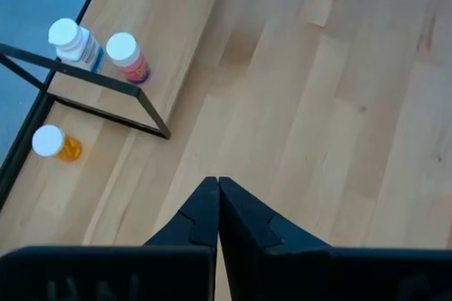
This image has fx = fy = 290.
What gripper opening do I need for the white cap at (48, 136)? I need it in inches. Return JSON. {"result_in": 1.8}
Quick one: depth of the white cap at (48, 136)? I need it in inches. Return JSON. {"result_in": 15.8}
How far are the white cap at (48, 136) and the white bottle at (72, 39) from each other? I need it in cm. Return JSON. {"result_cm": 13.9}
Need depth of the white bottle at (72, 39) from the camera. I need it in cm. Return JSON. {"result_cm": 35.6}
